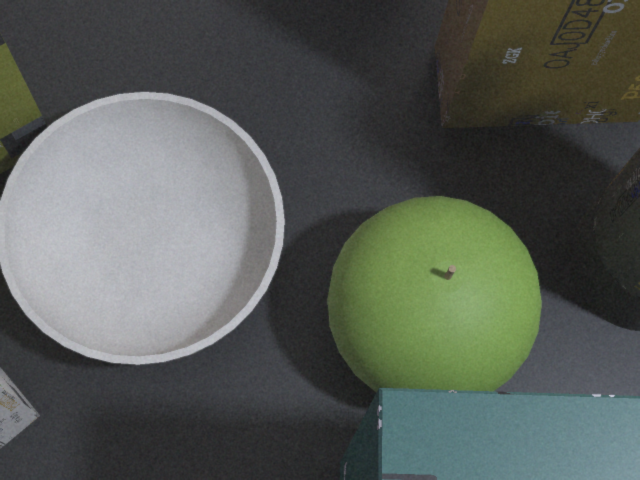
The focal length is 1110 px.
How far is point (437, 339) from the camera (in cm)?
38.6
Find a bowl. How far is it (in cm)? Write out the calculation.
Position in the image: (140, 228)
Opposite edges: (142, 92), (142, 364)
Apparent size = 364 - 92 = 272 px
Physical size ~ 11.0 cm
Depth = focal length * physical size / apparent size = 1110 * 11.0 / 272 = 44.9 cm
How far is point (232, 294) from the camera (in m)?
0.45
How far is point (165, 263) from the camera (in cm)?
45.7
